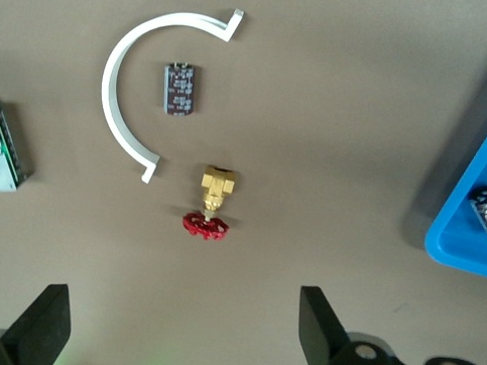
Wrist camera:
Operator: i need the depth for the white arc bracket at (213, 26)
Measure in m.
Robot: 0.349 m
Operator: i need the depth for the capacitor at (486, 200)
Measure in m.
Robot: 0.395 m
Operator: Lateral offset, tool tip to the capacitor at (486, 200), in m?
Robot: 0.293 m right
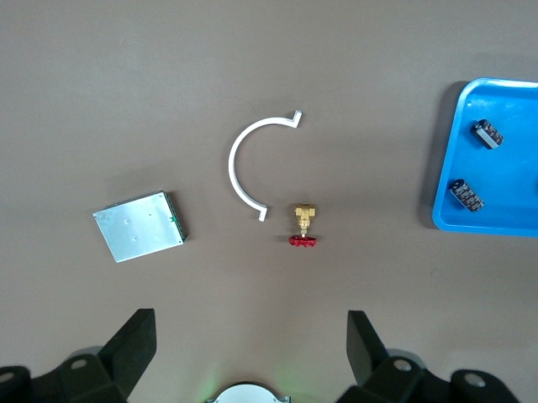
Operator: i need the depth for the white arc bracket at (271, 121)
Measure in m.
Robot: 0.533 m
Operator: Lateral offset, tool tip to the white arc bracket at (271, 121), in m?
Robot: 0.010 m right
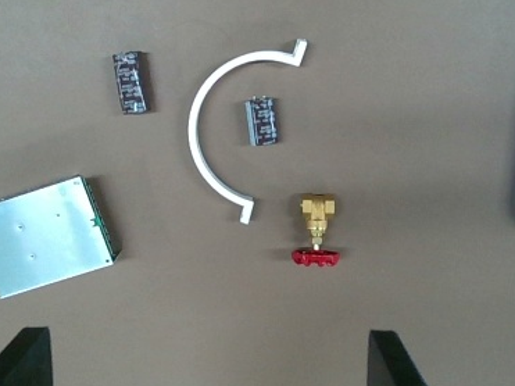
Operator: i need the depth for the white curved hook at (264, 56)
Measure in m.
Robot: 0.536 m
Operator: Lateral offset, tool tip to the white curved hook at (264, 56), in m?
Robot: 0.031 m right
